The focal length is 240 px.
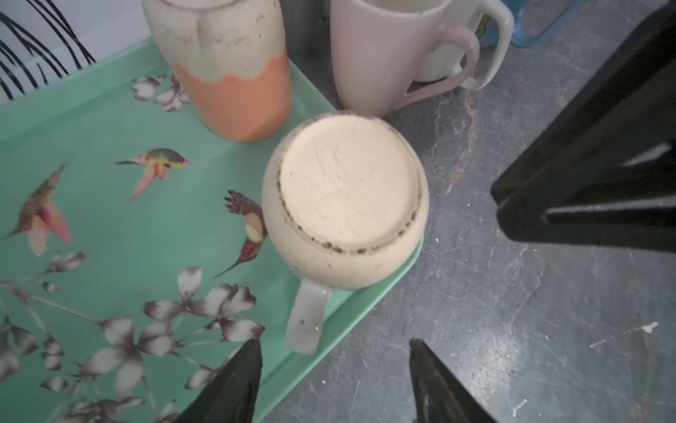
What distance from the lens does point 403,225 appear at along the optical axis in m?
0.10

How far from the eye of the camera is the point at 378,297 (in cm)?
16.7

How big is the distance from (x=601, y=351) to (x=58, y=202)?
1.464 feet

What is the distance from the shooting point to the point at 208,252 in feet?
0.60

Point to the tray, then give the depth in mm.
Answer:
(110,219), 186 mm

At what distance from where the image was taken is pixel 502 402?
0.561ft

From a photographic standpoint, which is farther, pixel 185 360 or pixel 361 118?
pixel 185 360

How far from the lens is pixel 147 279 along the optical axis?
175 mm

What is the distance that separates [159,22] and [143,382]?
0.21 m

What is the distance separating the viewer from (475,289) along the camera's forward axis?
0.640 ft

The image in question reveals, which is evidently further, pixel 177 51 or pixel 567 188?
pixel 177 51

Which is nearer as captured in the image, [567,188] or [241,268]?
[567,188]

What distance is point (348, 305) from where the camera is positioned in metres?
0.18

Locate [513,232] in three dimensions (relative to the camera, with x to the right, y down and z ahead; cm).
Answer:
(7.6, 0.7, 10.1)

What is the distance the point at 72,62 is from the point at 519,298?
19.01 inches

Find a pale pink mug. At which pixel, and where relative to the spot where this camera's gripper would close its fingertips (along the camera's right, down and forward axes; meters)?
[383, 55], offset (0.033, -0.152, 0.066)

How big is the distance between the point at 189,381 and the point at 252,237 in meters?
0.10

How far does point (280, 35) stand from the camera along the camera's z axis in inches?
6.61

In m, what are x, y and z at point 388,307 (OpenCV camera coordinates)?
(0.041, 0.069, 0.186)
